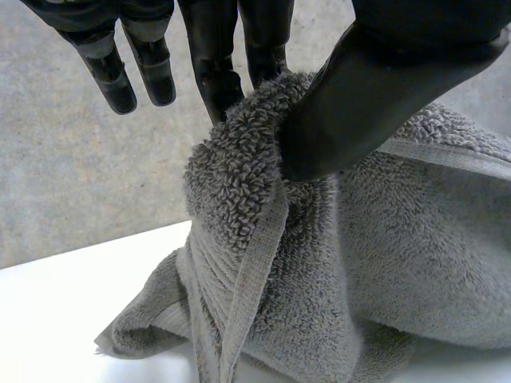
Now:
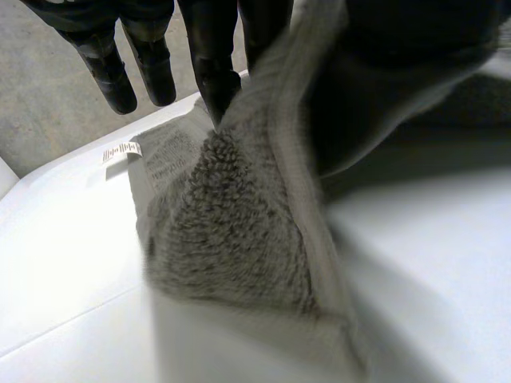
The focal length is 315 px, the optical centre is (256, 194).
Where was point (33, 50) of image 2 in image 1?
[21, 169]
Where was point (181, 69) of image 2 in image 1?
[156, 205]
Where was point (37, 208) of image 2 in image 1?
out of view
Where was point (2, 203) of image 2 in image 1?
out of view
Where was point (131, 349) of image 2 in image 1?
out of view
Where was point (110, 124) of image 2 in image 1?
[72, 243]
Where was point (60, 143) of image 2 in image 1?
[14, 253]
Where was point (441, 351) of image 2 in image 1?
out of view
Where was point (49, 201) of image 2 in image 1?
out of view
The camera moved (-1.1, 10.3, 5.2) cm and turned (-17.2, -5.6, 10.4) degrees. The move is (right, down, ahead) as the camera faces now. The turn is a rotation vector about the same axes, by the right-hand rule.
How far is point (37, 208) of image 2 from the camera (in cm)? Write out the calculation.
Same point in image 1: out of view, so can't triangulate
Estimated depth ≈ 40.5 cm
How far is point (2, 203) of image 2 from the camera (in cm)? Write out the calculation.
Same point in image 1: out of view, so can't triangulate
Estimated depth ≈ 48.1 cm
